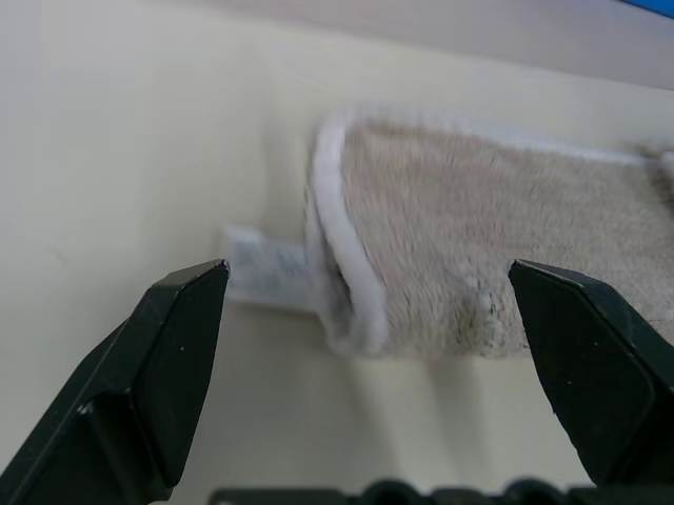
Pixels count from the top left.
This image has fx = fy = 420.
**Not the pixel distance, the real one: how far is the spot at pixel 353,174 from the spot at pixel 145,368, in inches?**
approximately 4.2 in

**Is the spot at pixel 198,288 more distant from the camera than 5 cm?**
yes

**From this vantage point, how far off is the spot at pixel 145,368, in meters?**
approximately 0.061 m

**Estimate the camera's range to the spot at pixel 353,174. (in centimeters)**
approximately 15.0 cm

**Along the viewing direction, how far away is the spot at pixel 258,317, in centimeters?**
approximately 12.4 cm

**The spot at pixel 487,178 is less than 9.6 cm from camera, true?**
no

